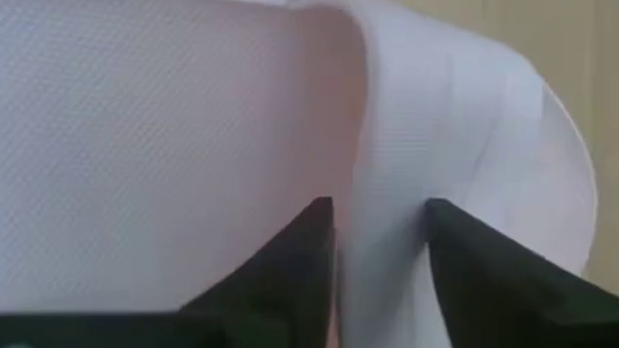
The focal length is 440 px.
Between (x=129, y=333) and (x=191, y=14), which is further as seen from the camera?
(x=191, y=14)

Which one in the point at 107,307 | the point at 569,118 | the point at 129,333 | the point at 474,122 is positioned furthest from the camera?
the point at 569,118

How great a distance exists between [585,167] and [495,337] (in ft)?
0.51

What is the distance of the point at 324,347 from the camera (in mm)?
87

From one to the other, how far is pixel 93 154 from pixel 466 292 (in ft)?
0.32

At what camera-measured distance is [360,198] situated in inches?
3.83

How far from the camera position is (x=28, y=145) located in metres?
0.12

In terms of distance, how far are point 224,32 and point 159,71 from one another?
2.0 centimetres

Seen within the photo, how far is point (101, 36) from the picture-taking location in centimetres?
11.2

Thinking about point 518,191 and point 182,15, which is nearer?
point 182,15

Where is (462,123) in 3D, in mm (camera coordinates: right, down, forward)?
(39, -13, 110)

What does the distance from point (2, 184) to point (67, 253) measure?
0.02 m

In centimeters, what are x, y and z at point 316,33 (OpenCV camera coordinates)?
(0.2, -3.9, 12.2)

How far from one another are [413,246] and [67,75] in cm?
9.4

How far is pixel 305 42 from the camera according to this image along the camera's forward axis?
122 millimetres

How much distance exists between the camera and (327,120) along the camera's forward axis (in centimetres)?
13.1

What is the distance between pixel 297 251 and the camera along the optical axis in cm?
7.5

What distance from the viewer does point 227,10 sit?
11.9cm

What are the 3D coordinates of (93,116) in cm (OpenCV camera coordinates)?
(-5.5, -1.5, 11.8)

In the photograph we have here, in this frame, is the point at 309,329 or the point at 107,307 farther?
the point at 107,307

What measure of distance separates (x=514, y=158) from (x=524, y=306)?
8.0 centimetres

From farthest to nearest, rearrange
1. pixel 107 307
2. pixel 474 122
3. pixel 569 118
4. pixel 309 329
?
pixel 569 118
pixel 107 307
pixel 474 122
pixel 309 329

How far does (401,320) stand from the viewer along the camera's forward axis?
11.2 cm
